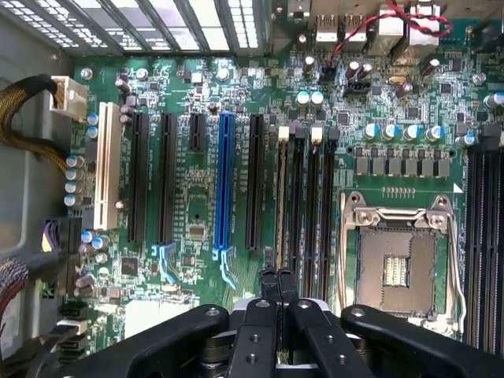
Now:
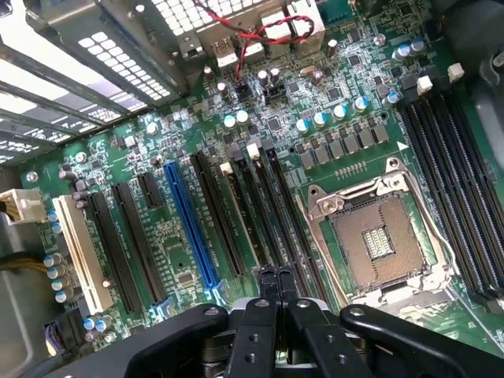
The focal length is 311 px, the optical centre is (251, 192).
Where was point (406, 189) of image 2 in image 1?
[444, 232]
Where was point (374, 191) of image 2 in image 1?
[412, 221]
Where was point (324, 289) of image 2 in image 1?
[327, 294]
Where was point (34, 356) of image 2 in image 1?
[25, 245]
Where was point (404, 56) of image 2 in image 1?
[497, 104]
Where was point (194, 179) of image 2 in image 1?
[243, 140]
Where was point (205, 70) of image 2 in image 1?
[300, 38]
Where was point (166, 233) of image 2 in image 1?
[195, 180]
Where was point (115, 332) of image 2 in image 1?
[107, 255]
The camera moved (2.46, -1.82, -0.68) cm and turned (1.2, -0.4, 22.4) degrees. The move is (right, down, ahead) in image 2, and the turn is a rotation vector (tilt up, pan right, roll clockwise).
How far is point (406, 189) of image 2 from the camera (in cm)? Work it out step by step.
In image 1: (444, 232)
Lens distortion: small
Without the rotation = (444, 232) rotated by (-1.2, 0.4, -22.4) degrees = (449, 161)
Parallax in x = 449 − 406 = 43 px
Pixels from centre = 449 − 251 = 198 px
Depth = (focal length × move right − pixels from centre × move ahead) / parallax = (311 × 2.46 − 198 × (-0.68)) / 43 = (765.06 − (-134.64)) / 43 = 899.7 / 43 = 20.9 cm
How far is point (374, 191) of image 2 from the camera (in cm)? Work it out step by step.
In image 1: (412, 221)
Lens distortion: small
Without the rotation = (412, 221) rotated by (-1.2, 0.4, -22.4) degrees = (415, 163)
Parallax in x = 415 − 374 = 41 px
Pixels from centre = 415 − 251 = 164 px
Depth = (focal length × move right − pixels from centre × move ahead) / parallax = (311 × 2.46 − 164 × (-0.68)) / 41 = (765.06 − (-111.52)) / 41 = 876.58 / 41 = 21.4 cm
